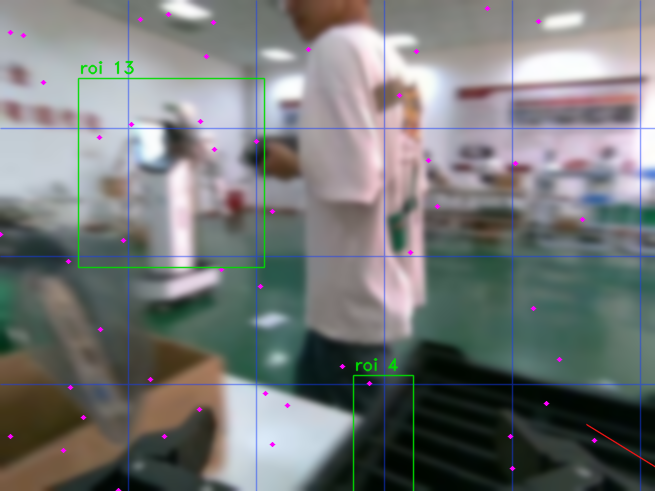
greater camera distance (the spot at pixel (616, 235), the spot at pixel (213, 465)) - The spot at pixel (616, 235).
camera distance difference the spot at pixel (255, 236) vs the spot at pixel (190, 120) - 2.70 metres.
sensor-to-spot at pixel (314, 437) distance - 0.62 metres.
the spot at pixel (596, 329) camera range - 2.86 metres.
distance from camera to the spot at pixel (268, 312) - 3.13 metres.
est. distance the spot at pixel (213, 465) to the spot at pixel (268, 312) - 2.62 metres.
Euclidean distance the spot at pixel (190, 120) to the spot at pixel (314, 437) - 3.16 metres.
